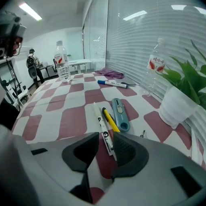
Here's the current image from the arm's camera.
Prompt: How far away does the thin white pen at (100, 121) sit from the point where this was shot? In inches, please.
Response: Approximately 5.3 inches.

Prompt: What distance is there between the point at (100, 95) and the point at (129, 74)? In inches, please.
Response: Approximately 12.6 inches.

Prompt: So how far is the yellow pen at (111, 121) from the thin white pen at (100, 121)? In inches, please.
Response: Approximately 1.0 inches.

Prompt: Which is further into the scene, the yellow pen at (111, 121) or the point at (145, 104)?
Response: The point at (145, 104).

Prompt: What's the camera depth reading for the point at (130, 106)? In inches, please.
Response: Approximately 6.9 inches.

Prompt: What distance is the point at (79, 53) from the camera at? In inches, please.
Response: Approximately 96.3 inches.

